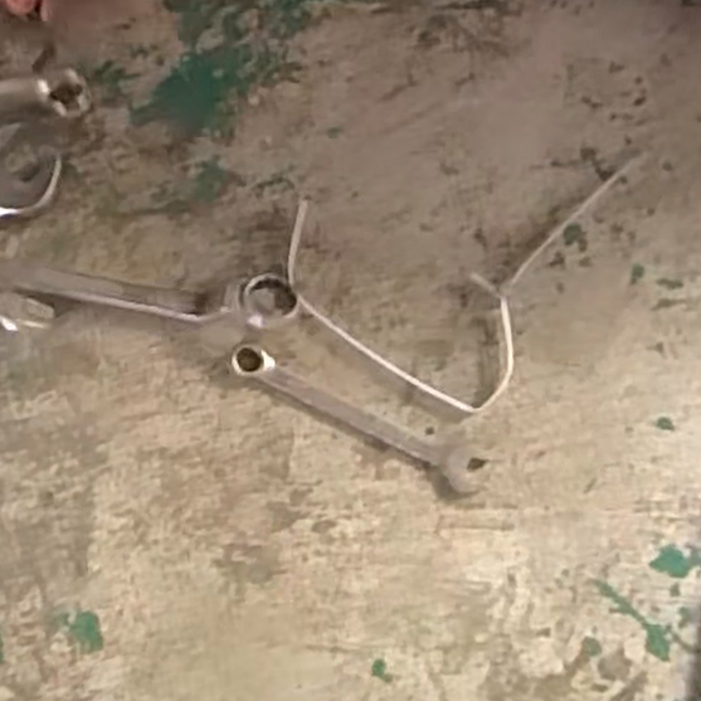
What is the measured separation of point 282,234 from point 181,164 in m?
0.072

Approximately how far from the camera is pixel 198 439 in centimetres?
50.9

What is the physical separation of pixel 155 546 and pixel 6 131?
251 millimetres

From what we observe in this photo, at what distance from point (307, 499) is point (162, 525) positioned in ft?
0.253

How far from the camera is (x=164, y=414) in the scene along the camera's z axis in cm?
51.1

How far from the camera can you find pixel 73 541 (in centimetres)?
49.3

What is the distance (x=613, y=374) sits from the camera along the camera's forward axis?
0.530 metres

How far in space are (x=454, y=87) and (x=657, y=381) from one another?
0.676ft

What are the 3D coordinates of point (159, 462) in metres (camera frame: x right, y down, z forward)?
(-0.102, 0.060, 0.505)

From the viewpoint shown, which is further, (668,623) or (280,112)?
(280,112)

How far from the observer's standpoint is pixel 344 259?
21.14 inches

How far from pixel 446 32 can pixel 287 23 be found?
9.5cm

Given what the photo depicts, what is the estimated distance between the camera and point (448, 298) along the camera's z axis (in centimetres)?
53.4

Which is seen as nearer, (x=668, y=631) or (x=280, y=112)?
(x=668, y=631)

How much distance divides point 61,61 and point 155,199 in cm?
10.7

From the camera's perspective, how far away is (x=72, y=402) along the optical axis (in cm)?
51.0

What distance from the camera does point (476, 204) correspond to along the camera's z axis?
0.547 metres

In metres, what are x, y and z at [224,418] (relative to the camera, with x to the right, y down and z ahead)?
(-0.068, 0.037, 0.513)

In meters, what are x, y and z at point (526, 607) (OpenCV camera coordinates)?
(0.092, 0.134, 0.500)

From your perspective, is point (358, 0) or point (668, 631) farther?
point (358, 0)

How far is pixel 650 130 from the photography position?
0.560 m
